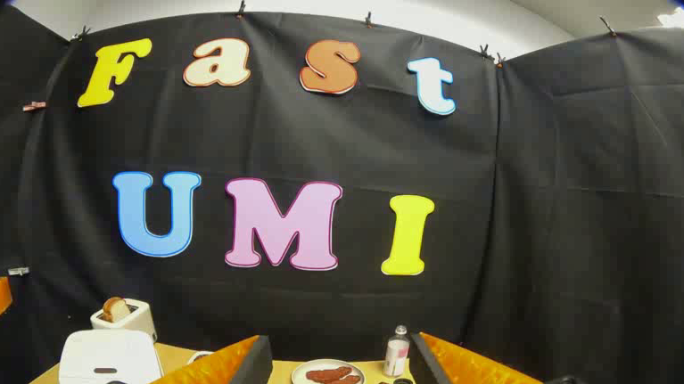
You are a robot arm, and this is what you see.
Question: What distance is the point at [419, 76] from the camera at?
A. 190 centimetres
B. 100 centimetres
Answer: B

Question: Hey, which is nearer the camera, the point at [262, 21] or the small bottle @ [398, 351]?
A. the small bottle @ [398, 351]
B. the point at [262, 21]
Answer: A

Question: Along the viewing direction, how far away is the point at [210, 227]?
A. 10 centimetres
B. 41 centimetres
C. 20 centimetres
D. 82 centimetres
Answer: D

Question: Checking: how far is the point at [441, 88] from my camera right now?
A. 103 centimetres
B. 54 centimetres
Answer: A

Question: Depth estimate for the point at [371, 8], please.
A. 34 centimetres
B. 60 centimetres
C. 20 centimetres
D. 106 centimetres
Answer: D

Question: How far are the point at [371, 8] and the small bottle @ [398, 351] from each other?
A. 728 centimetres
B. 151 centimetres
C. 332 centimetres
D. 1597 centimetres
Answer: B

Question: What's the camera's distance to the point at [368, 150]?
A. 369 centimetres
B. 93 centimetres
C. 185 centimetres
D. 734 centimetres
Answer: B

